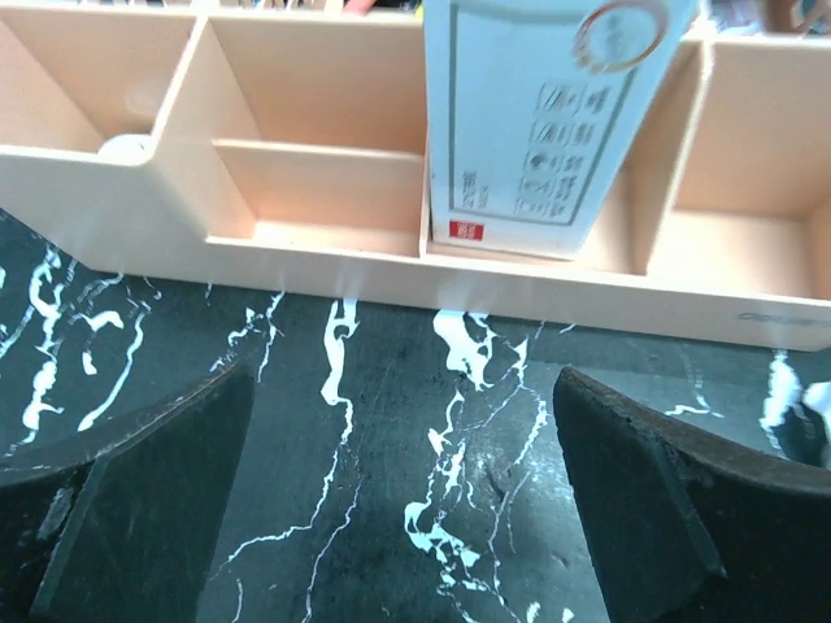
Ignoring sideways offset, the white box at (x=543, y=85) is ahead of the fingertips along the gripper's axis by 4 cm.
The white box is positioned to the gripper's right.
